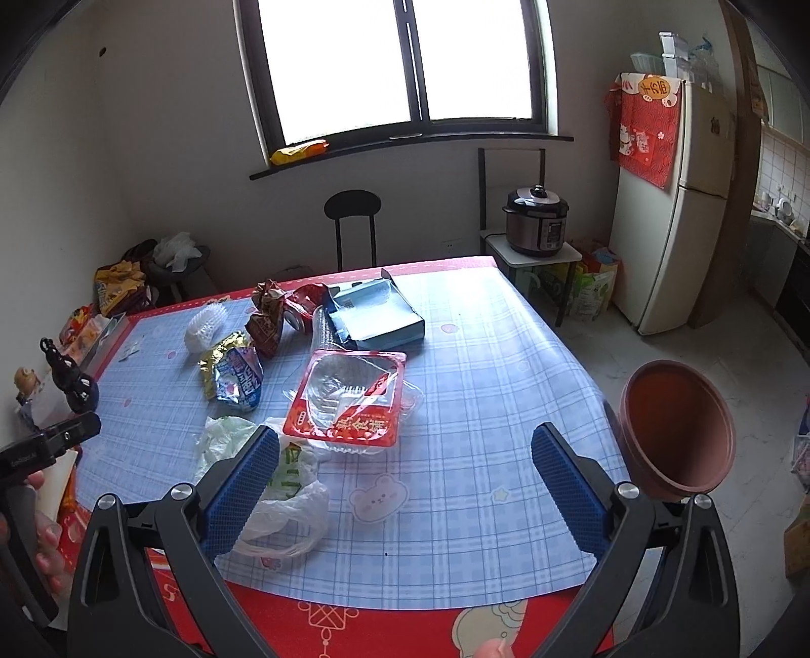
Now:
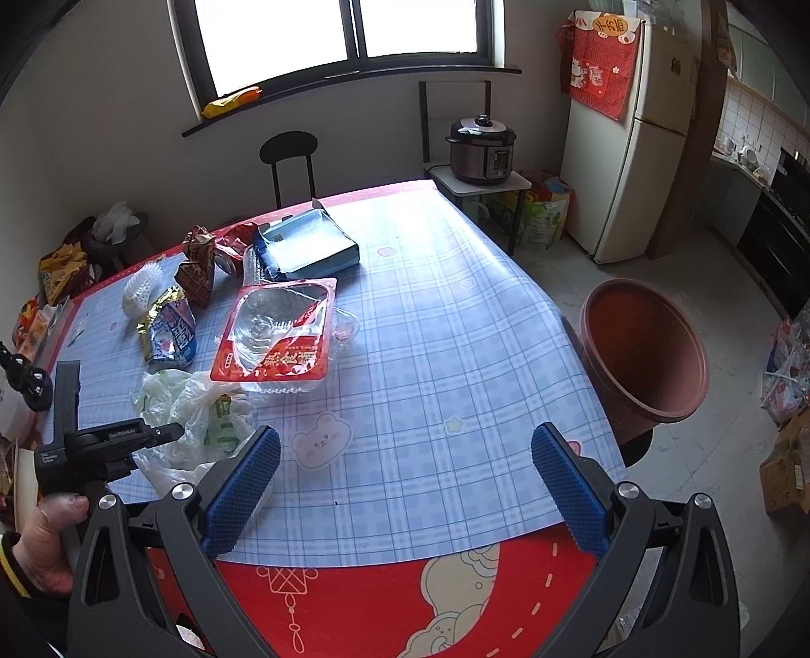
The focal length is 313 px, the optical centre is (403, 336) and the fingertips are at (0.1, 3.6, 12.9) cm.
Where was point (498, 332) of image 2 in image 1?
[547, 414]
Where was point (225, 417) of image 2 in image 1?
[292, 464]
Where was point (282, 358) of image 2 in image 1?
[354, 423]
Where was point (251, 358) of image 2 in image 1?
[319, 417]
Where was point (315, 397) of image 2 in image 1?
[376, 459]
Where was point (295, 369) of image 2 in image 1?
[366, 435]
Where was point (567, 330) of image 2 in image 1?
[607, 413]
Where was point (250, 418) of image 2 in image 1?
[315, 469]
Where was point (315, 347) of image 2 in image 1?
[386, 417]
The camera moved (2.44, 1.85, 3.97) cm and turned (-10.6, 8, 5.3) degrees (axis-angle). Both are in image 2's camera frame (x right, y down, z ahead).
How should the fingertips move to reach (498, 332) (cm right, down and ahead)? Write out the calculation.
Same point in image 1: (547, 414)
Lens distortion: too large to triangulate
Estimated depth: about 34.0 cm
Right of the camera: about 10.8 cm
Down from the camera: about -0.5 cm
From the fingertips = (right, down, depth) - fingertips = (10.8, -0.5, 34.0) - (0.1, 3.6, 12.9) = (10.7, -4.1, 21.1) cm
Between the fingers? no
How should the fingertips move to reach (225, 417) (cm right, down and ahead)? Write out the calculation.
Same point in image 1: (292, 464)
Lens distortion: too large to triangulate
Estimated depth: about 28.0 cm
Right of the camera: about -18.6 cm
Down from the camera: about 8.5 cm
From the fingertips = (right, down, depth) - fingertips = (-18.6, 8.5, 28.0) - (0.1, 3.6, 12.9) = (-18.7, 4.9, 15.1) cm
Between the fingers? no
